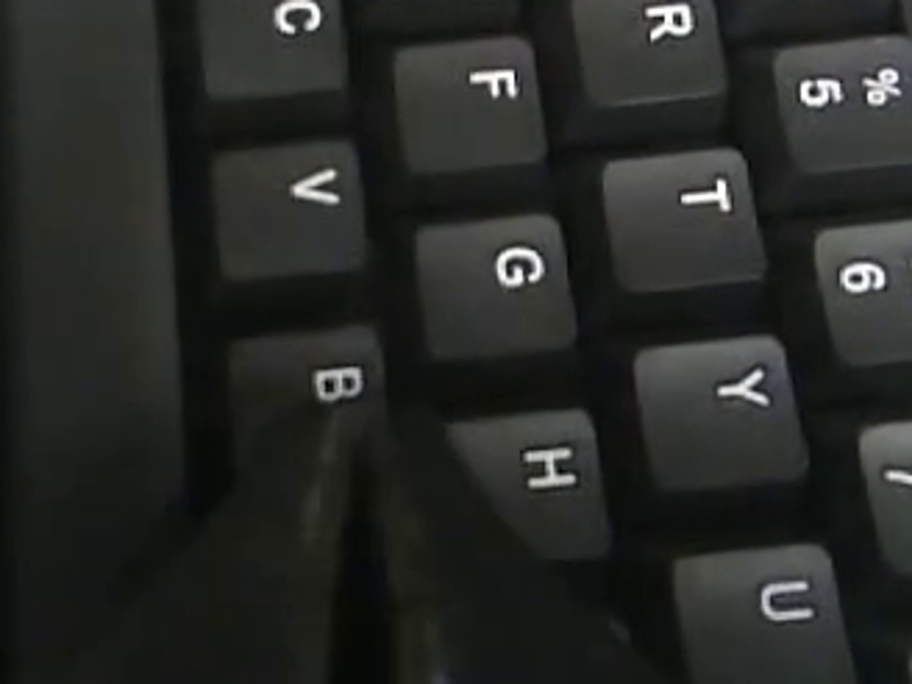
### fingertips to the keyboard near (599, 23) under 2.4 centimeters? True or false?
False

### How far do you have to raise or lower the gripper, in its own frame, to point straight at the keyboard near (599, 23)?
4.1 centimeters up

